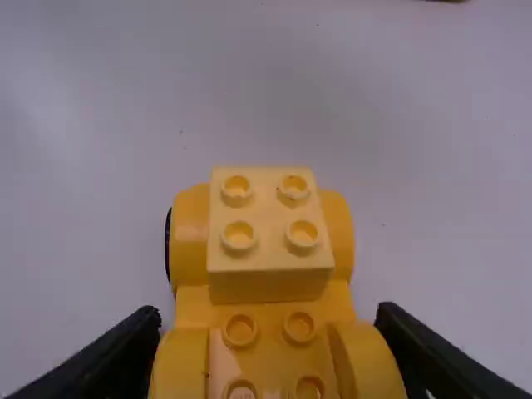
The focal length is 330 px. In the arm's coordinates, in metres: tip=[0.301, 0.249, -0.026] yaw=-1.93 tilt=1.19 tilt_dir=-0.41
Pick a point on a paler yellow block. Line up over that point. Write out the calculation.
Paler yellow block: at (271, 224)
Going straight down, the gripper lands at: (269, 322)
Gap right in the picture ≈ -0.001 m
Gap up in the picture ≈ 0.018 m
Picture right, in the arm's axes = (cos(yaw), sin(yaw)) = (cos(-1.93), sin(-1.93)) = (-0.352, -0.936)
Picture up, in the arm's axes = (-sin(yaw), cos(yaw)) = (0.936, -0.352)
Move = gap right · picture right + gap up · picture up = -0.001 · (-0.352, -0.936) + 0.018 · (0.936, -0.352) = (0.017, -0.005) m
Target = tip + move = (0.301, 0.249) + (0.017, -0.005) = (0.318, 0.244) m
Distance to move = √(0.017² + (-0.005)²) = 0.018 m
Lined up before the move (within 0.02 m)? 0.018 < 0.02, so yes
